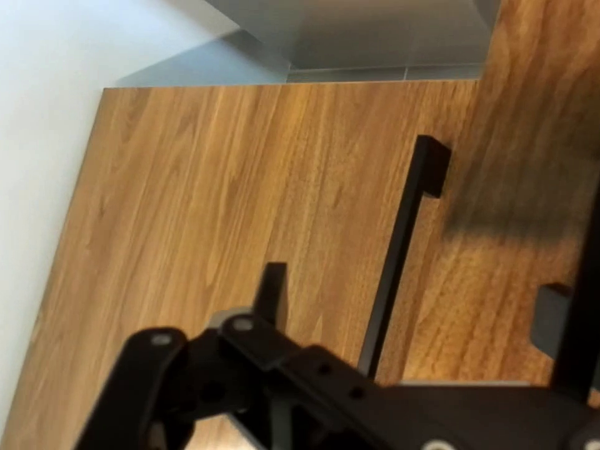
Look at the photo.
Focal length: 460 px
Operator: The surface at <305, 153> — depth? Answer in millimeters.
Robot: Its depth is about 386 millimeters.
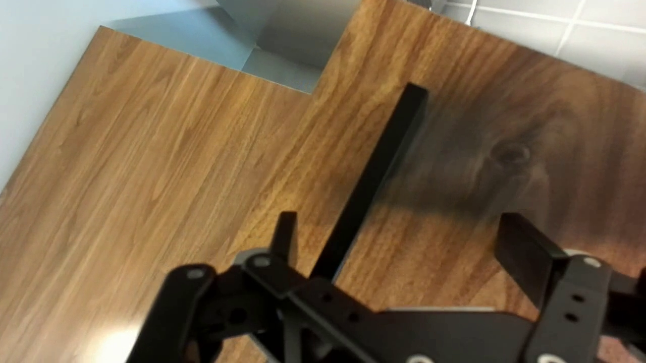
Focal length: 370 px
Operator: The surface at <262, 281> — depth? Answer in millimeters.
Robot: Its depth is about 106 millimeters.
